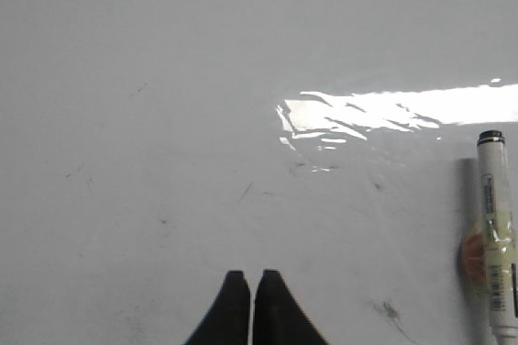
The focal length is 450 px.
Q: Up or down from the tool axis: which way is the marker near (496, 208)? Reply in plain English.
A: Move the gripper down.
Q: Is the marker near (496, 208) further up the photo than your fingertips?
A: Yes.
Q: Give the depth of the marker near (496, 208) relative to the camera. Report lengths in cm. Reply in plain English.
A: It's 26.4 centimetres away.
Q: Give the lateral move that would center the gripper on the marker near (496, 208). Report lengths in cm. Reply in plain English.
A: Estimate: 14.3 centimetres right.
